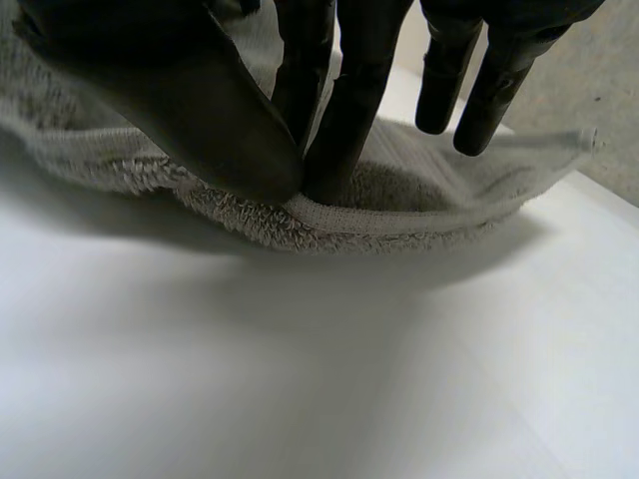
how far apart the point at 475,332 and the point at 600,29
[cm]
approximately 67.7 cm
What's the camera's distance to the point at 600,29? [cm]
approximately 59.5 cm
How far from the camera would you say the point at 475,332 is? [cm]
approximately 15.5 cm
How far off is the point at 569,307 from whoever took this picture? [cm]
approximately 20.1 cm
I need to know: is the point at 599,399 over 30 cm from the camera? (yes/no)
no
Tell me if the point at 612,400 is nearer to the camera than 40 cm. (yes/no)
yes
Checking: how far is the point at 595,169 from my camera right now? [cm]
approximately 59.5 cm
